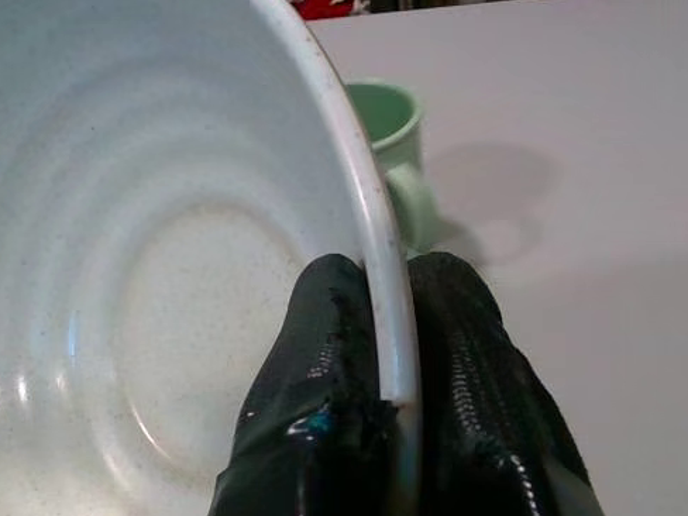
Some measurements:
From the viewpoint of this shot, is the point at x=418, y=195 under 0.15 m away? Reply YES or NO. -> NO
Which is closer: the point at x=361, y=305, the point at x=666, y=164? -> the point at x=361, y=305
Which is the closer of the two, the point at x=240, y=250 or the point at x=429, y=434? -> the point at x=429, y=434
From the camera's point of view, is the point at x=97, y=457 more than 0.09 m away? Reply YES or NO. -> YES
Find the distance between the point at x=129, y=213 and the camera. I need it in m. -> approximately 0.147 m
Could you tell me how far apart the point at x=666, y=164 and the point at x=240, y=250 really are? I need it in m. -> approximately 0.306 m
